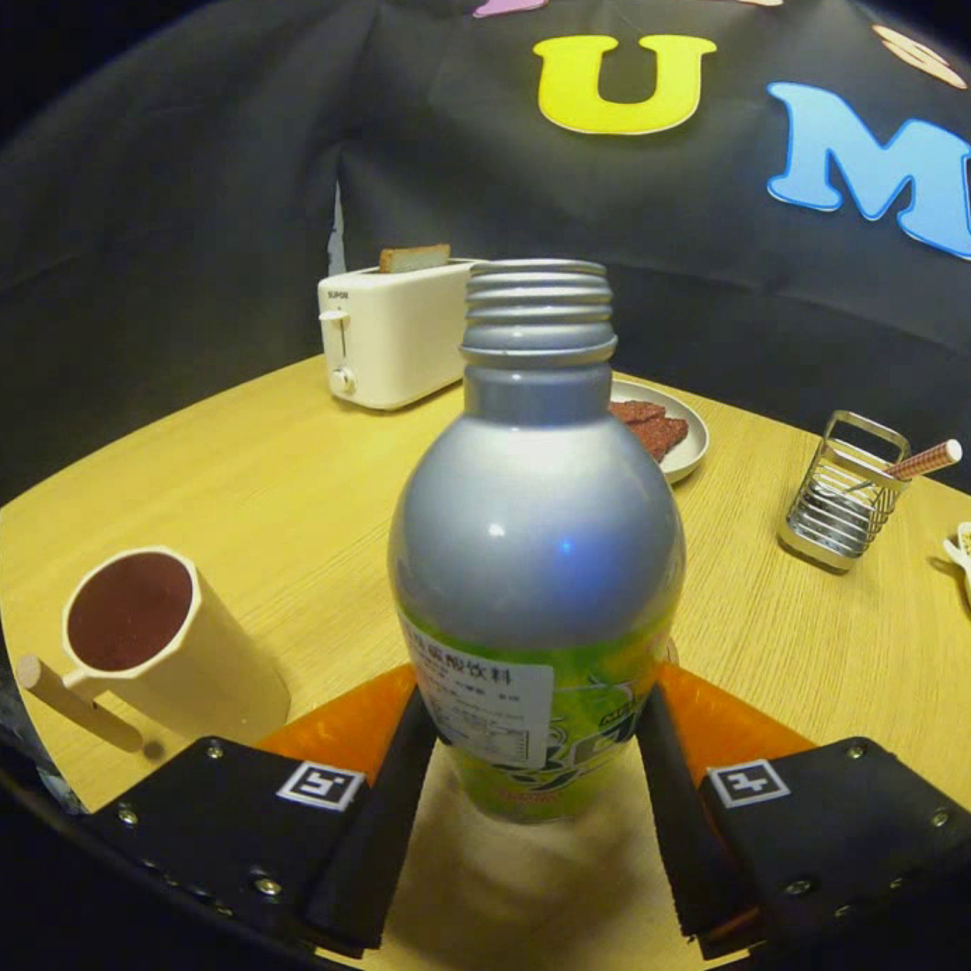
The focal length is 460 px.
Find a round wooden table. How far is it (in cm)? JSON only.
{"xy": [897, 691], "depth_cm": 18.4}
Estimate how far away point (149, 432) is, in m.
0.497
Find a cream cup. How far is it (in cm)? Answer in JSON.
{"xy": [173, 654], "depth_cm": 11.6}
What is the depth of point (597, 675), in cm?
8.3
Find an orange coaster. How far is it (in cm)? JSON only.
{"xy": [341, 731], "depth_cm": 9.2}
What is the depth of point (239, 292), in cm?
71.3
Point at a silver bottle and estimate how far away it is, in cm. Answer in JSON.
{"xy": [538, 522], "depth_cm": 7.4}
